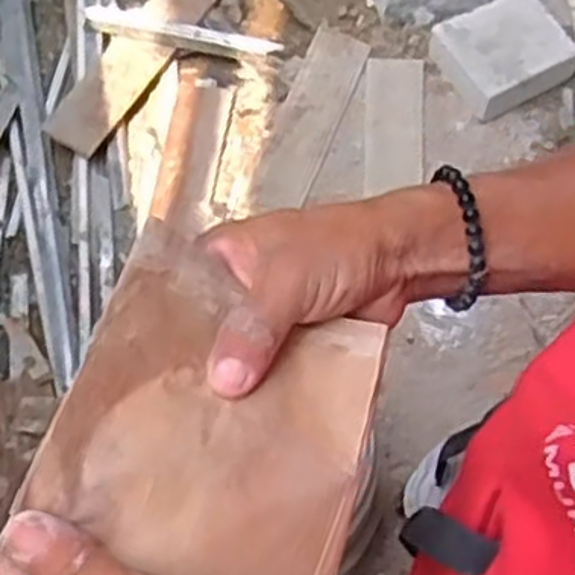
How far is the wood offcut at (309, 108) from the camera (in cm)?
161.0
